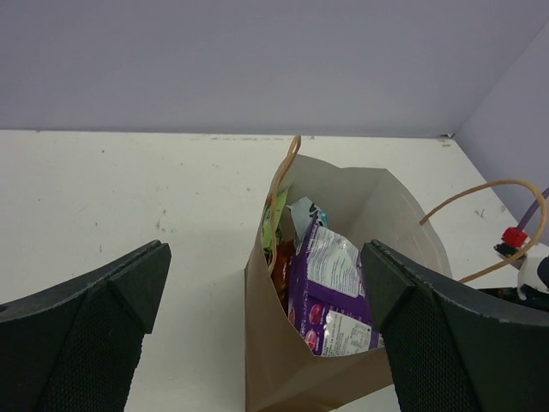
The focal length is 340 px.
Which of the two, the purple packet or the paper bag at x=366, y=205, is closer to the fingers of the gripper?
purple packet
